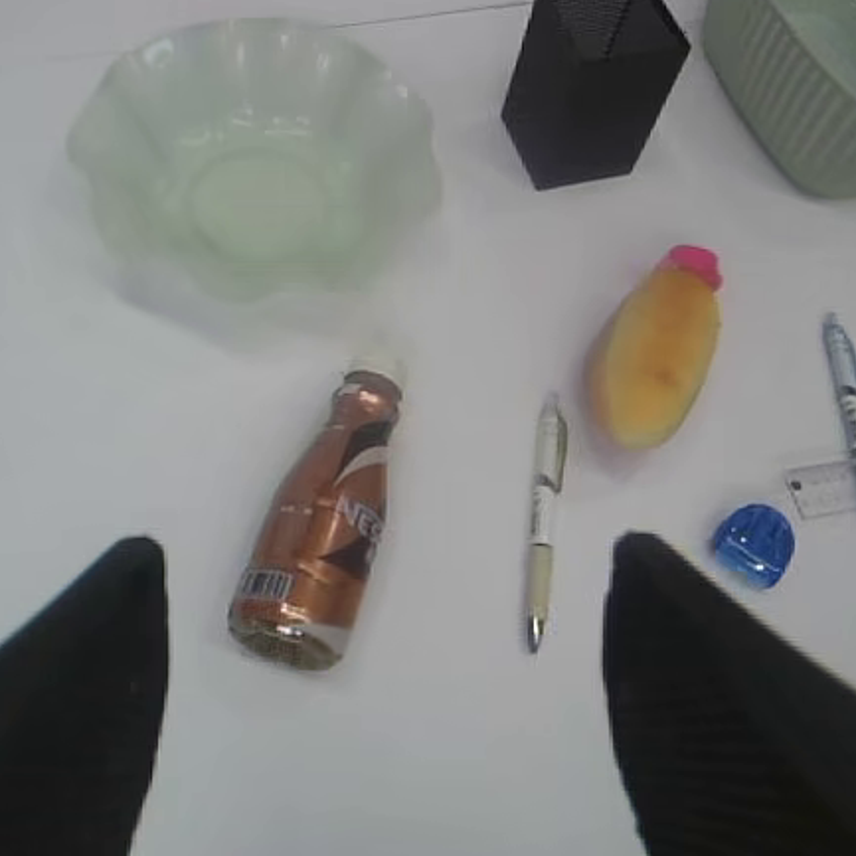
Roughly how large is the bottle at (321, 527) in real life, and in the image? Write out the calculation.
Real span ≈ 16.1 cm
Edge pixels: (277, 661), (377, 359)
Span in the image = sqrt((377 - 277)^2 + (661 - 359)^2) = 318 px
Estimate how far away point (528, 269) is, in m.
0.614
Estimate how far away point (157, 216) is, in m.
0.596
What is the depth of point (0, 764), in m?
0.073
